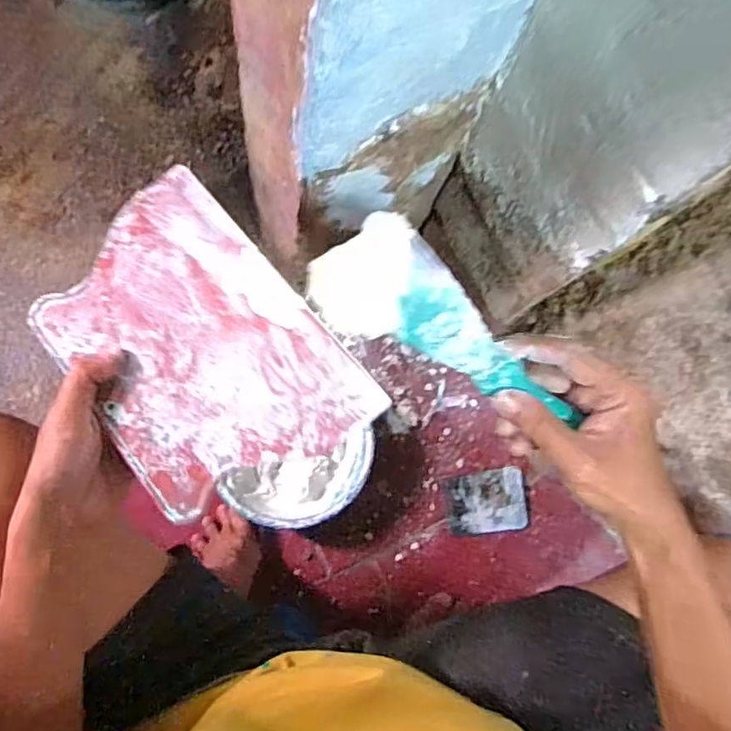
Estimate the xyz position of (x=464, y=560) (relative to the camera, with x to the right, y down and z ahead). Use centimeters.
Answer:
(12.2, 24.9, 79.1)

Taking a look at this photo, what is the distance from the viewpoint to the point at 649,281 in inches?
22.97

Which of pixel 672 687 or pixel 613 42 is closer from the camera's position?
pixel 672 687

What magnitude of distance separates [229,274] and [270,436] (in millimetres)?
107

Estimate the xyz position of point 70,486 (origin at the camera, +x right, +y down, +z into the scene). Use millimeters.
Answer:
(-175, 72, 341)

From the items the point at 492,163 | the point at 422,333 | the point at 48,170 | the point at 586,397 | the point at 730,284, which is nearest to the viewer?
the point at 422,333

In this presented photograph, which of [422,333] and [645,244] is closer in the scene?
[422,333]

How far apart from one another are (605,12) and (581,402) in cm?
25.1

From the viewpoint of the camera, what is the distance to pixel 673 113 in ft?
1.396

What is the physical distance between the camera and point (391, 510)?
79.4 cm

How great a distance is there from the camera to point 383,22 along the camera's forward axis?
398 millimetres

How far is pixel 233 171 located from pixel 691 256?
596mm

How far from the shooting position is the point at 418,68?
1.538ft

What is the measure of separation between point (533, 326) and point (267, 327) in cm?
48.4

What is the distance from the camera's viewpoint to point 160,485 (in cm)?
34.3

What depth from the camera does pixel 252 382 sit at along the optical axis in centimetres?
36.1

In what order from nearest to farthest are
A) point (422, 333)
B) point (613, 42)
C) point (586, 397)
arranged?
point (422, 333) → point (586, 397) → point (613, 42)

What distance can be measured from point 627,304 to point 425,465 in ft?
1.018

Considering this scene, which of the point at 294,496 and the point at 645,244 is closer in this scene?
the point at 645,244

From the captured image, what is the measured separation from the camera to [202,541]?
73.2cm

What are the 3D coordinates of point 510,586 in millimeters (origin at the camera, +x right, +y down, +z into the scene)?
(180, 283, 796)

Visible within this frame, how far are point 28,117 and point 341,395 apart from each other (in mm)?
817

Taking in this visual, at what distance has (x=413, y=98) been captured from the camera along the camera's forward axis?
1.692ft
